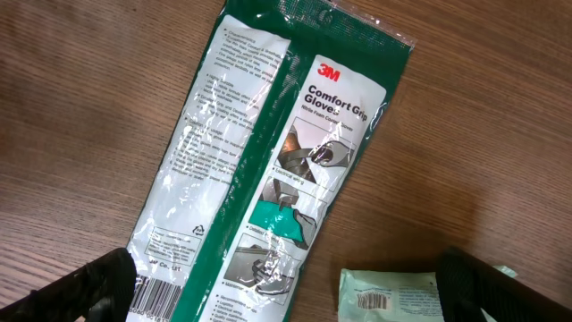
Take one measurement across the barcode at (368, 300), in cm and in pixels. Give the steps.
True size ≈ 2.4 cm
Edge pixels: (357, 300), (388, 300)
Size in the image = 388 - 357 = 31 px
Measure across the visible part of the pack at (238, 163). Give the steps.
True size ≈ 12.7 cm
Edge pixels: (171, 136), (332, 202)
Size in the image = √((332 - 171)² + (202 - 136)²) = 174 px
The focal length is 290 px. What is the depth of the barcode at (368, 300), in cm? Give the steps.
Depth = focal length · true size / size in the image = 290 · 2.4 / 31 = 22.5 cm
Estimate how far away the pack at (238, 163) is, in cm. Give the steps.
Depth = focal length · true size / size in the image = 290 · 12.7 / 174 = 21.2 cm
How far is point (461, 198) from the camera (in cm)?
24.2
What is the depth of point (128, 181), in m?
0.216
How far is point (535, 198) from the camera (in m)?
0.249
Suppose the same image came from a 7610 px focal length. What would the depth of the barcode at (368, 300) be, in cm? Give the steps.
Depth = focal length · true size / size in the image = 7610 · 2.4 / 31 = 589.2 cm
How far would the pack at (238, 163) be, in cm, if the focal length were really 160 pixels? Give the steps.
Depth = focal length · true size / size in the image = 160 · 12.7 / 174 = 11.7 cm
